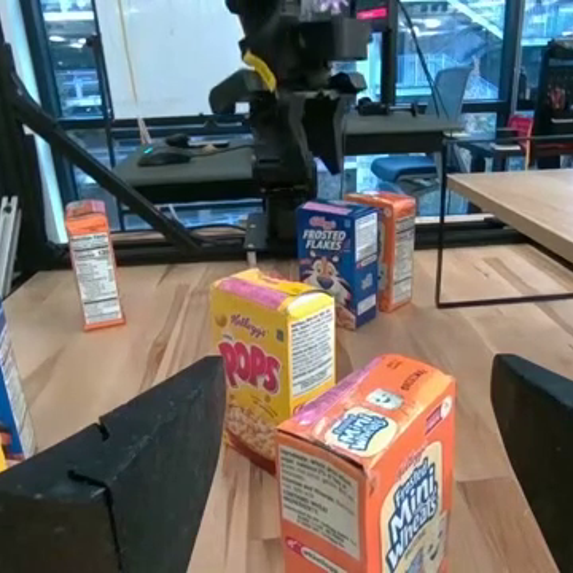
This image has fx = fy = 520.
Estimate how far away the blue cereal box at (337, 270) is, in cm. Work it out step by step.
Actual size ~ 13.0 cm
Endpoints: (337, 201), (337, 325)
Size in pixels = 325 - 201 = 124 px
Distance from the camera = focal length * actual size / size in pixels = 520 * 13.0 / 124 = 54.5 cm
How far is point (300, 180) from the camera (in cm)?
70.3
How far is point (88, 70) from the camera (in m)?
3.37
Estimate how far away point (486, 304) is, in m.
0.58
